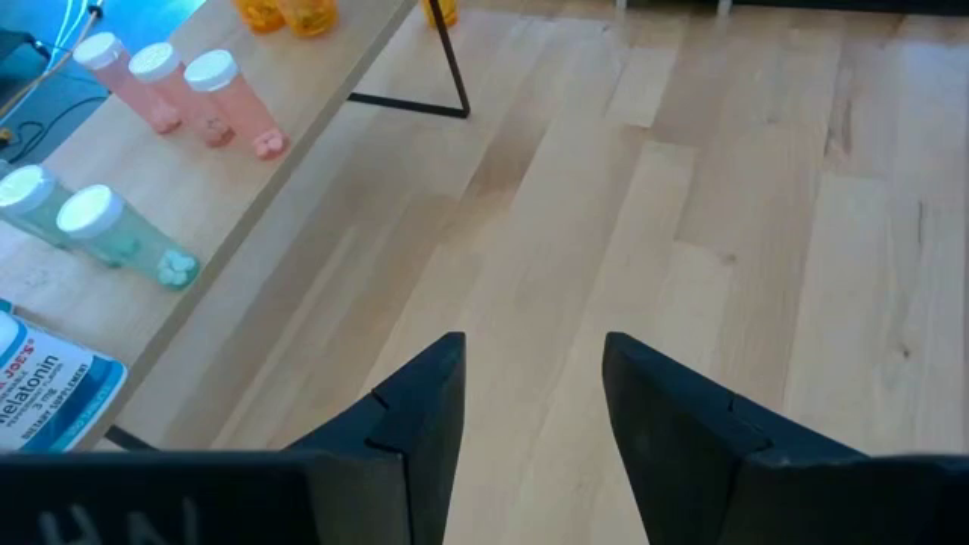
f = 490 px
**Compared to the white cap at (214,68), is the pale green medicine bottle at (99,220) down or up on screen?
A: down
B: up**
A

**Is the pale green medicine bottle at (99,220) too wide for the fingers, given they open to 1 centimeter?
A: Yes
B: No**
A

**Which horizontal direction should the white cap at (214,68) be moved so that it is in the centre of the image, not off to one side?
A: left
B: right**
B

